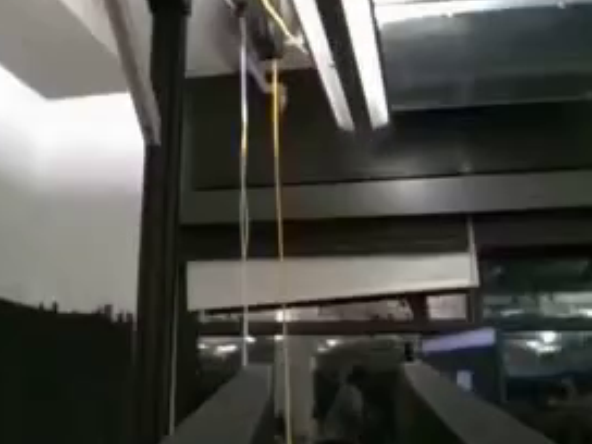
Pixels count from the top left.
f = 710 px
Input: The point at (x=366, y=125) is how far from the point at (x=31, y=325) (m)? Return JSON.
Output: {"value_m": 1.91}
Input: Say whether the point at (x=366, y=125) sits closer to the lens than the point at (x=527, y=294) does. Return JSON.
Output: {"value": true}
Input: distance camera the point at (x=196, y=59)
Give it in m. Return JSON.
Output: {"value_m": 4.07}
